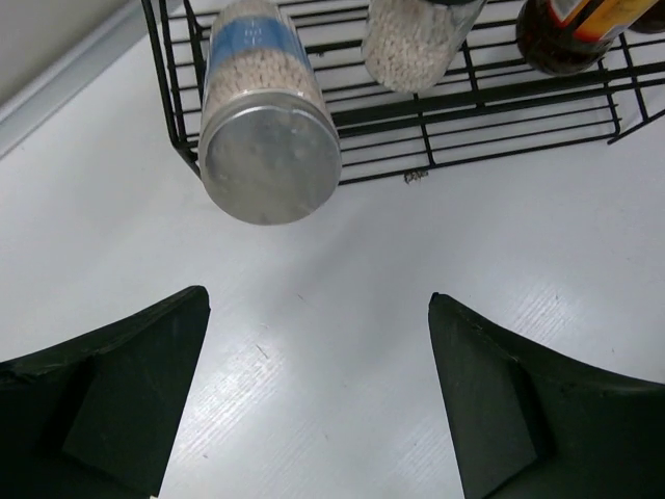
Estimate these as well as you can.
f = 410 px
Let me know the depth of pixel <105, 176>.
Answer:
About 16.2 inches.
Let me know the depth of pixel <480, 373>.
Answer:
About 3.8 inches.
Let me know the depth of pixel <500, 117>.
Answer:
About 17.5 inches.
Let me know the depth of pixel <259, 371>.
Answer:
About 15.7 inches.
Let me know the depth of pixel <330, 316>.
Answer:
About 16.1 inches.
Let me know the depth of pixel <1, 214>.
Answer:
About 15.8 inches.
